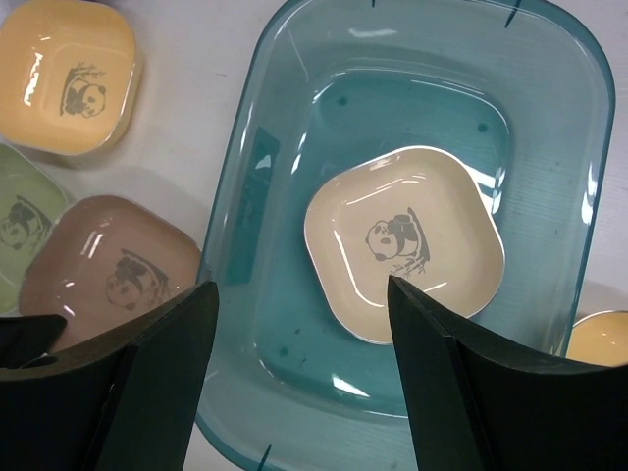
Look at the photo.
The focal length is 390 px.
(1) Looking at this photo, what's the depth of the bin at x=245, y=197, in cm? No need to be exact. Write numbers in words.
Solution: thirty centimetres
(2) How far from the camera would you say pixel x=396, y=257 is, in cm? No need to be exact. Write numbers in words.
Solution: thirty-three centimetres
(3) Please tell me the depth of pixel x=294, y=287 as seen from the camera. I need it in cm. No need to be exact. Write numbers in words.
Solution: thirty-five centimetres
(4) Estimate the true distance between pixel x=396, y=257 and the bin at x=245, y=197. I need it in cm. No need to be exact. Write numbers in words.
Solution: fourteen centimetres
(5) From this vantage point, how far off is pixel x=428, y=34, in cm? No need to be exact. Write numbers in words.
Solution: thirty centimetres
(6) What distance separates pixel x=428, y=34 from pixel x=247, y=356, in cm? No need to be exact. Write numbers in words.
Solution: thirty-one centimetres
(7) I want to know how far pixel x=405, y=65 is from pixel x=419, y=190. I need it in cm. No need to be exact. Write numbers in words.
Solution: eleven centimetres
